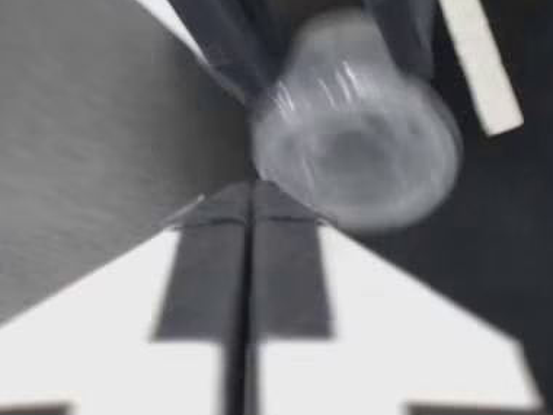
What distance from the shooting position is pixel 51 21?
0.310 meters

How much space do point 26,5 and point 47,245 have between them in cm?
8.8

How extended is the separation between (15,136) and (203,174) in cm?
7.5

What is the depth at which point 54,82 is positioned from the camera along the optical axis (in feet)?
0.994

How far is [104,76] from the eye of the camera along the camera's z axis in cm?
29.5

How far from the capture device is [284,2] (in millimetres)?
275

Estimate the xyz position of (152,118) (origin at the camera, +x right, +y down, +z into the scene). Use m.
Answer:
(-0.038, -0.027, 0.283)

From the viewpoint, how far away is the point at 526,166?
232 mm

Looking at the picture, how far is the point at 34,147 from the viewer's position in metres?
0.299

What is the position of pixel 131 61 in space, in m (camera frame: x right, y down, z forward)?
(-0.046, -0.046, 0.292)

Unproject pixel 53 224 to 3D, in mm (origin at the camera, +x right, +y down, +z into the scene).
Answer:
(-70, 5, 288)

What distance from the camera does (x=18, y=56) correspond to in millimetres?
313

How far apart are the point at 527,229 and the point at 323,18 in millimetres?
86

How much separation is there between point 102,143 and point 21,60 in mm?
50

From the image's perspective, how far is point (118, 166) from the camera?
283 mm

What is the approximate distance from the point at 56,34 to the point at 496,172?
0.514 feet

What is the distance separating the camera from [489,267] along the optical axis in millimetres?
228

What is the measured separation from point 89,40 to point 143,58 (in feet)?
0.078
